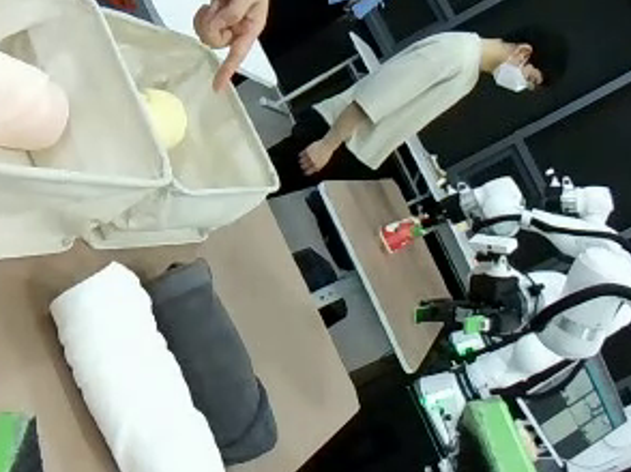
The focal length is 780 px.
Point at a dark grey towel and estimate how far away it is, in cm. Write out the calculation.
Position in the image: (202, 335)
Opposite edges: (170, 268), (256, 455)
Span in the image = √((256 - 170)² + (455 - 268)²) = 206 px
Real span ≈ 20.3 cm
Distance from the camera = focal length · real span / span in the image = 780 · 20.3 / 206 = 76.9 cm
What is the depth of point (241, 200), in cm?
90.5
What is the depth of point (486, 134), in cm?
424.1
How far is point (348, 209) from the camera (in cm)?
219.6
